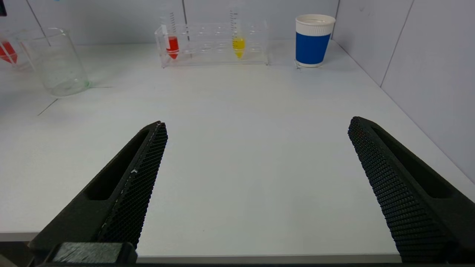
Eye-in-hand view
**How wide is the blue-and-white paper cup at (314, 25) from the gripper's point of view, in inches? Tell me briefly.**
The width across the blue-and-white paper cup at (314, 25) works out to 2.5 inches.

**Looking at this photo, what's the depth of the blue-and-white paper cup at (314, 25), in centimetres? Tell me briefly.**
The blue-and-white paper cup at (314, 25) lies at roughly 44.4 centimetres from the camera.

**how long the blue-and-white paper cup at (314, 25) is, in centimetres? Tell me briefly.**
The real-world length of the blue-and-white paper cup at (314, 25) comes to approximately 10.8 centimetres.

